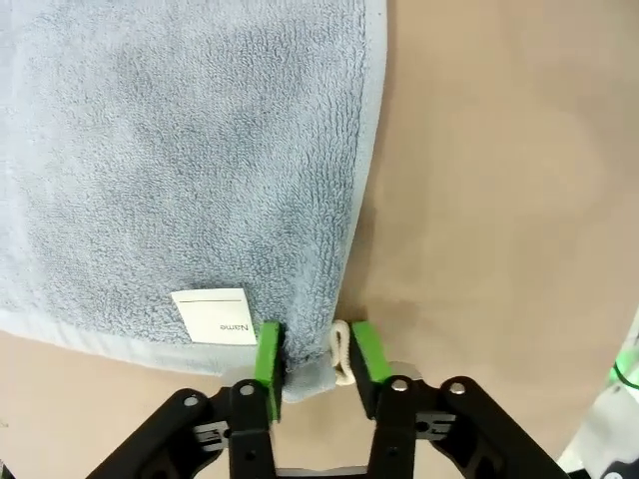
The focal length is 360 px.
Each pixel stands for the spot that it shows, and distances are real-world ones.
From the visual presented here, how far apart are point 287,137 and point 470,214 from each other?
75 millimetres

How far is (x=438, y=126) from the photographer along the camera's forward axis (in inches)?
4.75

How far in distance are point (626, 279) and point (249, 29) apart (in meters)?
0.206

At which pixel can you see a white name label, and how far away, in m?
[215, 314], 0.154 m

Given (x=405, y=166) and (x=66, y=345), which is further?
(x=66, y=345)

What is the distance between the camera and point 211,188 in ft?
0.441

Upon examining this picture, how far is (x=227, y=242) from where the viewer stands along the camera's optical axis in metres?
0.142

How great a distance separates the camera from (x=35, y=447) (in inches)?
9.21

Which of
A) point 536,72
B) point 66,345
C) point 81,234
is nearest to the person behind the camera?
point 536,72

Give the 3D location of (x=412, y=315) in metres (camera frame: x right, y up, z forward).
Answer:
(0.040, -0.030, 0.148)

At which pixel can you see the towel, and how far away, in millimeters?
[201, 150], 129 millimeters

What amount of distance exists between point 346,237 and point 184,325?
3.39 inches

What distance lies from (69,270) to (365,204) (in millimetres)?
148

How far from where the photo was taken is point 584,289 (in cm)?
13.9

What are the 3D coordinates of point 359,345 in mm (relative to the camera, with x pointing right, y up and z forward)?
(15, -37, 129)

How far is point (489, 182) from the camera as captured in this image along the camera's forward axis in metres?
0.126

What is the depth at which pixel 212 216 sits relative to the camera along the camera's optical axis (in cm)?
13.8

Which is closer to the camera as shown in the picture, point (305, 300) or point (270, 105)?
point (270, 105)

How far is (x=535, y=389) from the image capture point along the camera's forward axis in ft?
0.527
